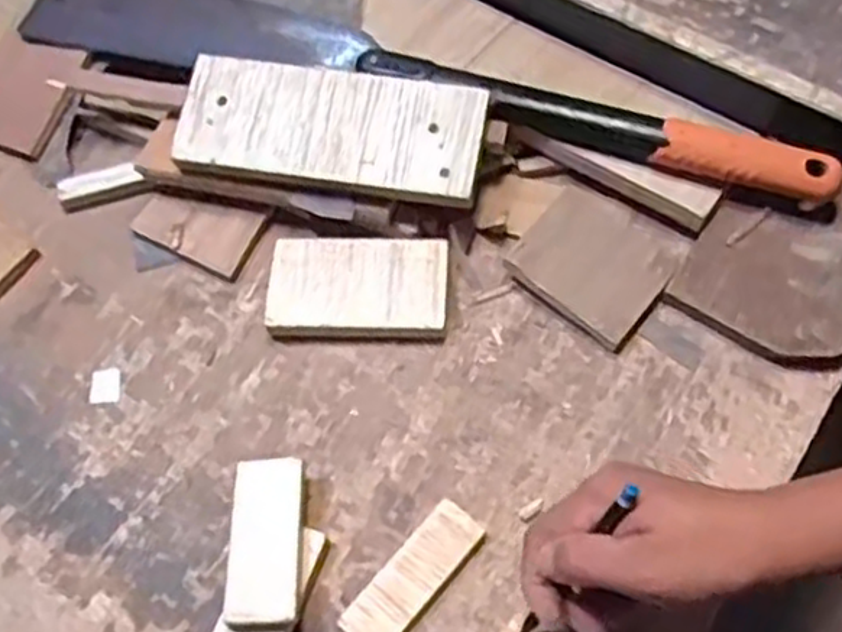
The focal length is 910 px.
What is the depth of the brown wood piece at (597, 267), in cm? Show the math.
Edge pixels: (538, 217), (655, 301)
True span ≈ 9.0 cm
Apparent span = sqrt((655 - 538)^2 + (301 - 217)^2) = 144 px
Distance from the camera = focal length * true span / apparent span = 910 * 9.0 / 144 = 56.9 cm
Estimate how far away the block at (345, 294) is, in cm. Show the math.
Edge pixels: (266, 290), (447, 291)
True span ≈ 11.2 cm
Apparent span = sqrt((447 - 266)^2 + (291 - 290)^2) = 181 px
Distance from the camera = focal length * true span / apparent span = 910 * 11.2 / 181 = 56.3 cm
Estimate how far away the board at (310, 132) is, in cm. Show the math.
Edge pixels: (181, 109), (481, 150)
True span ≈ 18.9 cm
Apparent span = sqrt((481 - 181)^2 + (150 - 109)^2) = 303 px
Distance from the camera = focal length * true span / apparent span = 910 * 18.9 / 303 = 56.8 cm
